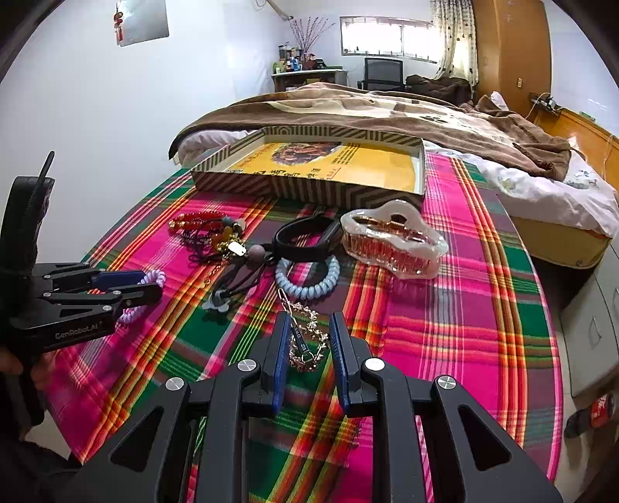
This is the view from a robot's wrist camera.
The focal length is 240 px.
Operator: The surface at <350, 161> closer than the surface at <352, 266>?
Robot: No.
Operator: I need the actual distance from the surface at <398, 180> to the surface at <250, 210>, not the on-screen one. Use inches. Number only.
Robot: 7.9
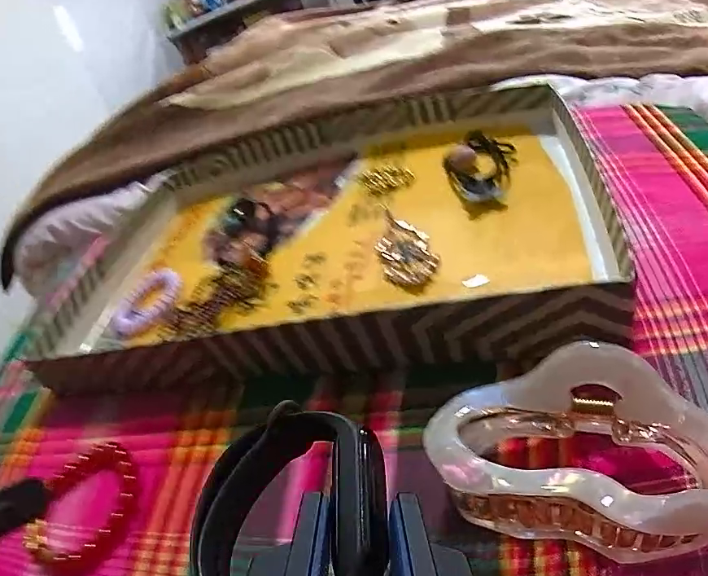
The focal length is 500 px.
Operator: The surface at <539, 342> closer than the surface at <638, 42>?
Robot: Yes.
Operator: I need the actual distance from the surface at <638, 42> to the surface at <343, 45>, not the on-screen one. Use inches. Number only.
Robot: 22.7
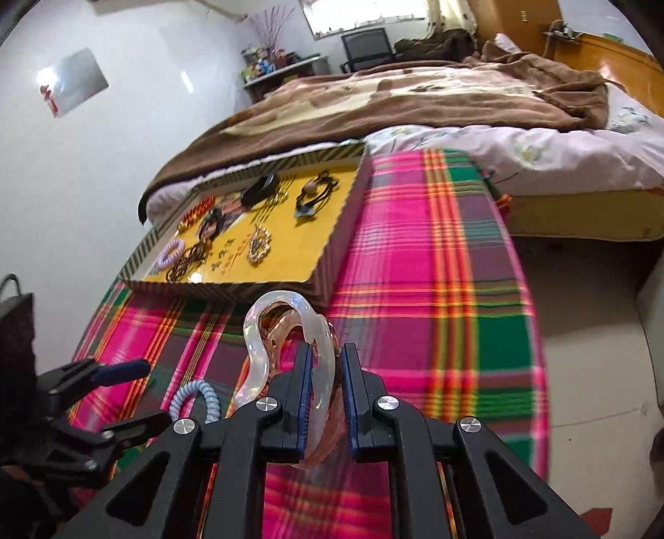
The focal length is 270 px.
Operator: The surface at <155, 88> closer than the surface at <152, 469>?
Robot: No.
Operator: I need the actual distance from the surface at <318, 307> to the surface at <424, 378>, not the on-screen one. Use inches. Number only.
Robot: 3.6
